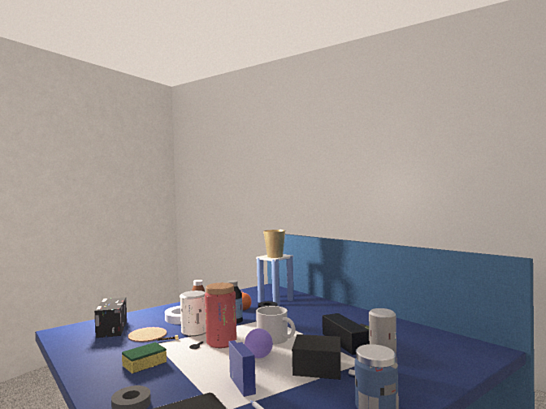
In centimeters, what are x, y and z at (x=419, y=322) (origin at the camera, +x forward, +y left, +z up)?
(113.7, -41.9, -34.1)

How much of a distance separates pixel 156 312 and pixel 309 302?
52.7 cm

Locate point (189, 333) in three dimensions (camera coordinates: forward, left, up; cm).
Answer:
(104.2, 22.9, -35.7)

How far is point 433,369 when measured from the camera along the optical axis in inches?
33.39

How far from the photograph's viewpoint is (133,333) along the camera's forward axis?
106.3 centimetres

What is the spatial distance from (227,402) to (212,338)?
25.8 centimetres

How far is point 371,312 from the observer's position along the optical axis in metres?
0.815

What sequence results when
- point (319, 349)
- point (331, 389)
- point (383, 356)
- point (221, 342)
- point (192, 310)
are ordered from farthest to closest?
point (192, 310)
point (221, 342)
point (319, 349)
point (331, 389)
point (383, 356)

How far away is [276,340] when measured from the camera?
988 mm

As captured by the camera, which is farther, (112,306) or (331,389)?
(112,306)

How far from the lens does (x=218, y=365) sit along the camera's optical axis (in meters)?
0.866

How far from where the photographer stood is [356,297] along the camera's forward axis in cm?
130.7

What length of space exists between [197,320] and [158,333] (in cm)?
12.0

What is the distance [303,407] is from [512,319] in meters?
0.581

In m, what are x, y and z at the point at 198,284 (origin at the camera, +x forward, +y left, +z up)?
(1.293, 0.253, -0.274)

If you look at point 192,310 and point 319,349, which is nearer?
point 319,349

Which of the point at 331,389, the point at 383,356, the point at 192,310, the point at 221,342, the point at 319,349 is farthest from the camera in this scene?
the point at 192,310

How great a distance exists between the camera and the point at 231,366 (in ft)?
2.608

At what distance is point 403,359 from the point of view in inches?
35.47

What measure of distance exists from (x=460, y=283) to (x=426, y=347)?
0.200 metres

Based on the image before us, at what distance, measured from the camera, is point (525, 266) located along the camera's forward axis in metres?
0.931

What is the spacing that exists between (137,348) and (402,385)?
22.85 inches
